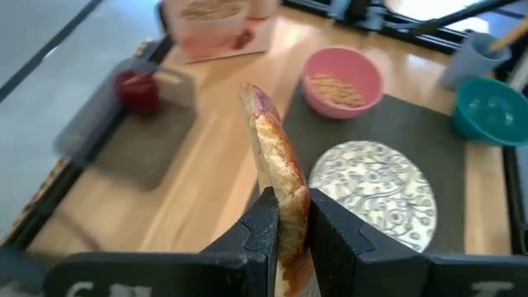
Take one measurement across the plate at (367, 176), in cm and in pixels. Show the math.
True span ~ 20.6 cm
Opposite edges: (326, 151), (435, 220)
Apparent span = sqrt((435 - 326)**2 + (220 - 151)**2) = 129 px
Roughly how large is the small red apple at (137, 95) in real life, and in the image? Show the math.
True span ~ 7.2 cm
Opposite edges: (137, 71), (137, 114)
Apparent span = 114 - 71 = 43 px
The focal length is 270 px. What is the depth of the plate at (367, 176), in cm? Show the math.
Distance from the camera = focal length * true span / apparent span = 270 * 20.6 / 129 = 43.1 cm
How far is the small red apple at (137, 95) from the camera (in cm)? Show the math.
Distance from the camera = focal length * true span / apparent span = 270 * 7.2 / 43 = 45.2 cm
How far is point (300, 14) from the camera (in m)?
0.672
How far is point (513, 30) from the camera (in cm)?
50.3
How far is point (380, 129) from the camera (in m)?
0.526
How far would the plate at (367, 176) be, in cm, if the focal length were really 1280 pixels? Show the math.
Distance from the camera = focal length * true span / apparent span = 1280 * 20.6 / 129 = 204.4 cm
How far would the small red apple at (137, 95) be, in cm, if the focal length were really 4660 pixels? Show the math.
Distance from the camera = focal length * true span / apparent span = 4660 * 7.2 / 43 = 780.3 cm
